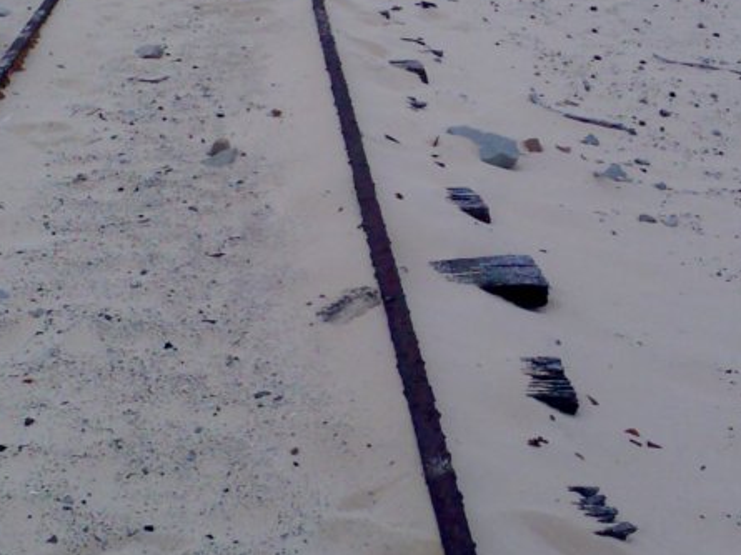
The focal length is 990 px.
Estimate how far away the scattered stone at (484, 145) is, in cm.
476.2
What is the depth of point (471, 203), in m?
4.184
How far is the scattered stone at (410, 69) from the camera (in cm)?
552.3
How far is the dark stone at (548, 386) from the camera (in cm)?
314.3
